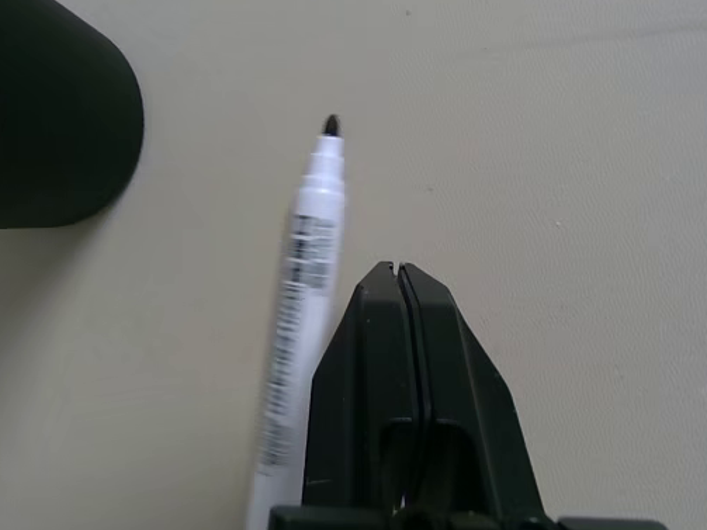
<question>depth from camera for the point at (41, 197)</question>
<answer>131 millimeters</answer>
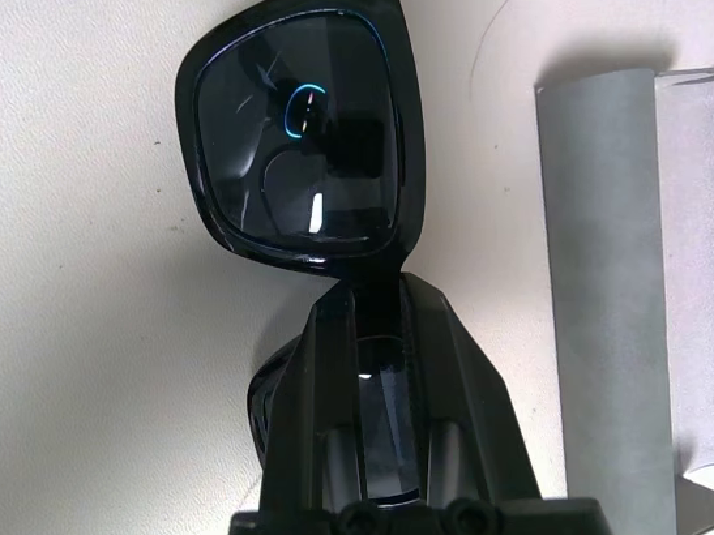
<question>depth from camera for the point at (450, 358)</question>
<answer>98 millimeters</answer>
